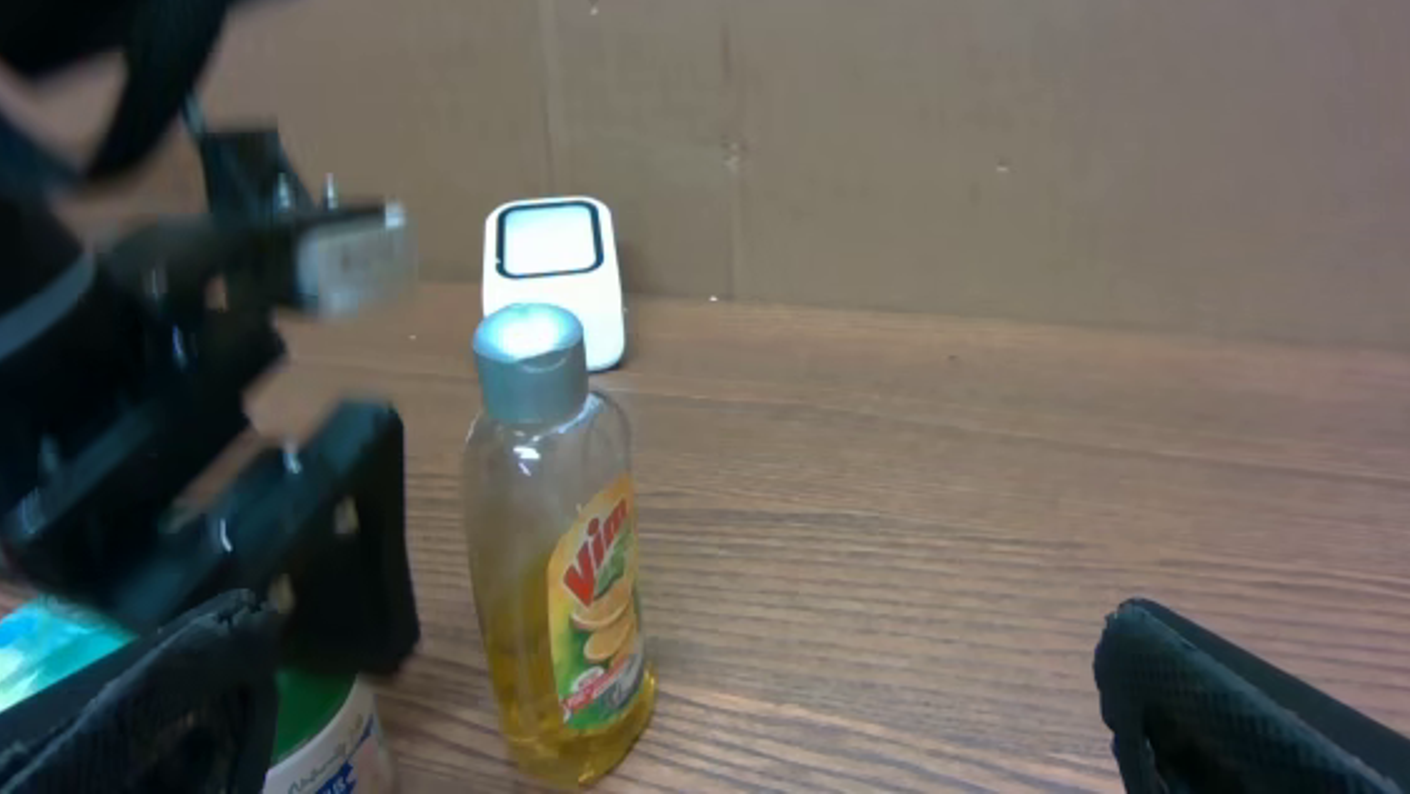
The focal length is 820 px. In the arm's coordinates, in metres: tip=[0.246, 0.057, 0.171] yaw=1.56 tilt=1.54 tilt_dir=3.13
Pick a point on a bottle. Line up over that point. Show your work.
Bottle: at (549, 497)
Where the gripper would land: below the picture
Gap right in the picture ~ -0.049 m
Gap up in the picture ~ 0.118 m
Picture right, in the arm's axes = (cos(yaw), sin(yaw)) = (cos(1.56), sin(1.56)) = (0.011, 1.000)
Picture up, in the arm's axes = (-sin(yaw), cos(yaw)) = (-1.000, 0.011)
Move = gap right * picture right + gap up * picture up = -0.049 * (0.011, 1.000) + 0.118 * (-1.000, 0.011) = (-0.119, -0.048) m
Goal = tip + move = (0.246, 0.057) + (-0.119, -0.048) = (0.127, 0.009) m
Distance to move = sqrt((-0.119)**2 + (-0.048)**2) = 0.128 m
Lined up already (within 0.02 m)? 0.128 >= 0.02, so no
